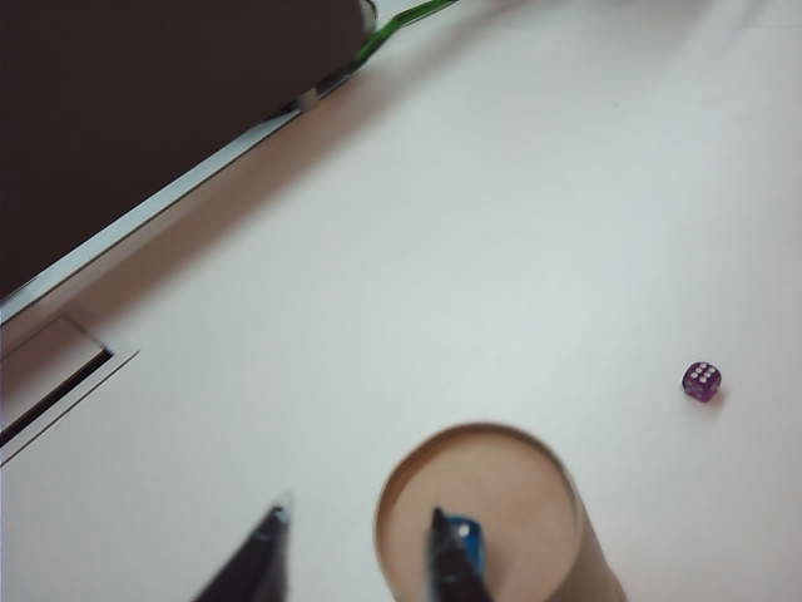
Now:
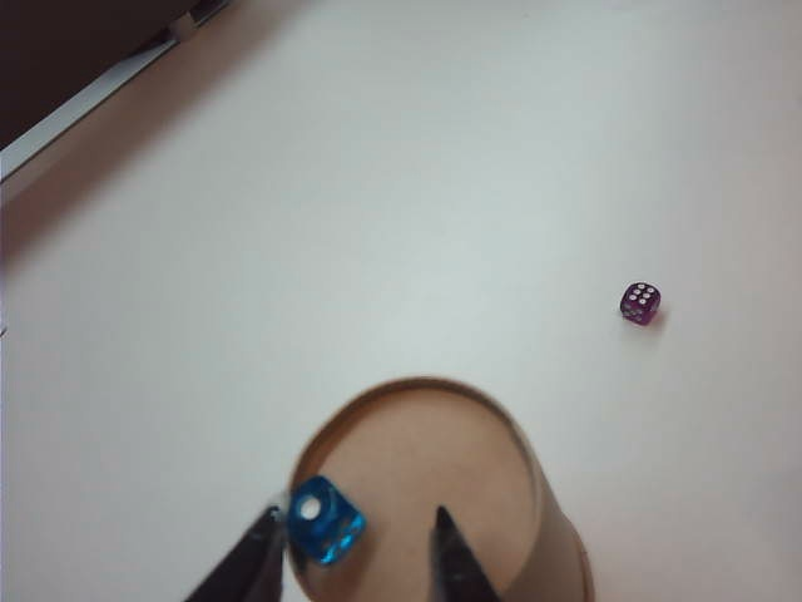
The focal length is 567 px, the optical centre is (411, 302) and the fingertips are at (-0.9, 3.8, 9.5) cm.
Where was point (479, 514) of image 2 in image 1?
[528, 540]
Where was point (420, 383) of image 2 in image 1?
[488, 427]
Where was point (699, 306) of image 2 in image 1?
[759, 390]
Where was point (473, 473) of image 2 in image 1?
[526, 506]
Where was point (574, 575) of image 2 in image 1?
out of view
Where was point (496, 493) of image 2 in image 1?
[544, 524]
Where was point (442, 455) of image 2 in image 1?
[502, 490]
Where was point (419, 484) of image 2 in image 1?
[481, 511]
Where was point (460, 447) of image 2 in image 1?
[517, 484]
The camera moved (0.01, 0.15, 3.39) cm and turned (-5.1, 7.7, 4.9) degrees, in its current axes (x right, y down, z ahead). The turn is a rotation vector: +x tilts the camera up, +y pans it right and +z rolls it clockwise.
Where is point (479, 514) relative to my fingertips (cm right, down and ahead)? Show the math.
Same point in image 1: (528, 540)
Lens distortion: small
With the camera's turn undone = (528, 540) rotated by (5.1, -7.7, -4.9) degrees = (465, 472)
Parallax in y = 472 - 514 = -42 px
Pixels from centre = 472 - 302 = 170 px
Depth = (focal length * move down - pixels from centre * move ahead) / parallax = (567 * 0.15 - 170 * 3.39) / (-42) = (85.05 - 576.3) / (-42) = -491.25 / (-42) = 11.7 cm
Right of the camera = (x - centre x) * depth / focal length = (479 - 411) * 11.7 / 567 = 1.4 cm
Down from the camera = (y - centre y) * depth / focal length = (514 - 302) * 11.7 / 567 = 4.4 cm
From the fingertips = (right, down, depth) - fingertips = (1.4, 4.4, 11.7) - (-0.9, 3.8, 9.5) = (2.3, 0.6, 2.2) cm
Between the fingers? no
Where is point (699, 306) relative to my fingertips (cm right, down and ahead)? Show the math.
Same point in image 1: (759, 390)
Lens distortion: small
With the camera's turn undone = (759, 390) rotated by (5.1, -7.7, -4.9) degrees = (663, 310)
Parallax in x = 663 - 699 = -36 px
Pixels from centre = 663 - 411 = 252 px
Depth = (focal length * move right - pixels from centre * move ahead) / parallax = (567 * 0.01 - 252 * 3.39) / (-36) = (5.67 - 854.28) / (-36) = -848.61 / (-36) = 23.6 cm
Right of the camera = (x - centre x) * depth / focal length = (699 - 411) * 23.6 / 567 = 12.0 cm
Down from the camera = (y - centre y) * depth / focal length = (306 - 302) * 23.6 / 567 = 0.2 cm
From the fingertips = (right, down, depth) - fingertips = (12.0, 0.2, 23.6) - (-0.9, 3.8, 9.5) = (12.9, -3.6, 14.1) cm
Between the fingers? no
